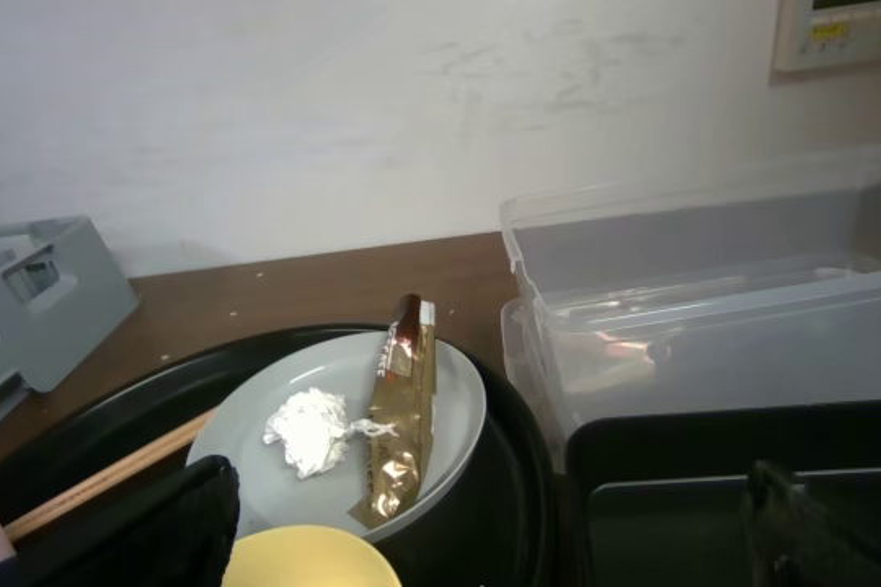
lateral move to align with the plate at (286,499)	Left by 11.9 centimetres.
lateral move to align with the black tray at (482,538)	Left by 0.3 centimetres.
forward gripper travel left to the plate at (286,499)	15.9 centimetres.
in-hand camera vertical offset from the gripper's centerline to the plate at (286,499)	Down by 17.0 centimetres.
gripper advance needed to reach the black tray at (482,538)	12.5 centimetres.
